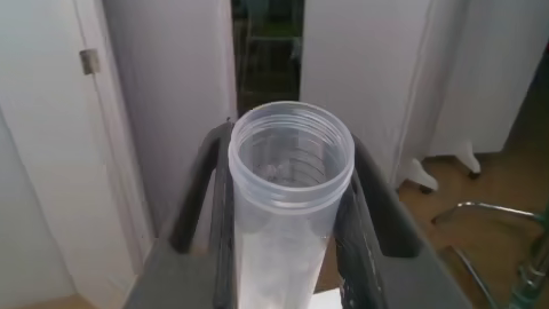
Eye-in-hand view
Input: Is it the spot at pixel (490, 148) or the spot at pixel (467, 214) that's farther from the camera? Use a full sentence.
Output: From the camera's viewpoint, the farther of the spot at pixel (490, 148) and the spot at pixel (467, 214) is the spot at pixel (490, 148).
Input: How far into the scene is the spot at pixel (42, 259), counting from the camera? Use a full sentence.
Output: The spot at pixel (42, 259) appears at a camera distance of 1.14 m.
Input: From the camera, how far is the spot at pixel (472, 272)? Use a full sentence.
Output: The distance from the camera to the spot at pixel (472, 272) is 1.21 m.
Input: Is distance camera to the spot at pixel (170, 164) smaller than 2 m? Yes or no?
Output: Yes.
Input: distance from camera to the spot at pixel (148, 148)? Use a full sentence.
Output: The camera is separated from the spot at pixel (148, 148) by 1.05 m.
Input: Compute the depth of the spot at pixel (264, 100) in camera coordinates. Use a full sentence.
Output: Along the camera's viewing axis, the spot at pixel (264, 100) is 2.47 m out.
